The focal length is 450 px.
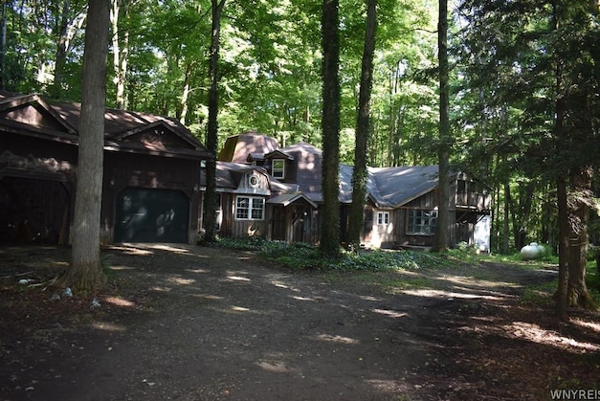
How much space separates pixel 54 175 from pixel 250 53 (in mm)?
11749

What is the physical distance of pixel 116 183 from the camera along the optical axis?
1690 centimetres

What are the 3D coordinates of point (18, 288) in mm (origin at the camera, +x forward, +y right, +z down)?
(8239, -5179, 1621)

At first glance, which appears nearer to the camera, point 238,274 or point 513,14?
point 513,14

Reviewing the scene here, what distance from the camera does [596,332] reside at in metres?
8.18

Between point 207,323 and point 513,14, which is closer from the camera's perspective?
point 207,323

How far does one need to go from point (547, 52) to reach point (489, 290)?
725 cm

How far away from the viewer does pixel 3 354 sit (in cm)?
537

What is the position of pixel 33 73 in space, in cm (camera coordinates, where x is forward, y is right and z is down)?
(2602, -1554, -741)

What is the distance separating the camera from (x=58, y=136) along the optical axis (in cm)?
1414

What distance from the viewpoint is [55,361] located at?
5.35 metres

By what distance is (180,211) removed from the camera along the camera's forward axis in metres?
18.9

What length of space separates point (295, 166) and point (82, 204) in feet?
68.0

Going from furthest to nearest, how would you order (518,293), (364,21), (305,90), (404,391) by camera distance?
(305,90)
(364,21)
(518,293)
(404,391)

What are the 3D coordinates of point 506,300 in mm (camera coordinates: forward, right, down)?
(11083, 5136, 2497)

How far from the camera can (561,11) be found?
8469mm

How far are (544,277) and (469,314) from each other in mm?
9072

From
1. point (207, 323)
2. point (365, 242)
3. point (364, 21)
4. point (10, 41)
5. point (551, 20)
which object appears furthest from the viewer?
point (365, 242)

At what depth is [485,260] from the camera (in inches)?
879

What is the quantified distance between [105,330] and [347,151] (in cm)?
3689

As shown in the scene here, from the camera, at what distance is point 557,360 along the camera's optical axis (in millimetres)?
6591

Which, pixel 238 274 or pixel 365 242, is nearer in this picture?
pixel 238 274

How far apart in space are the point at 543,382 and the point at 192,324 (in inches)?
201
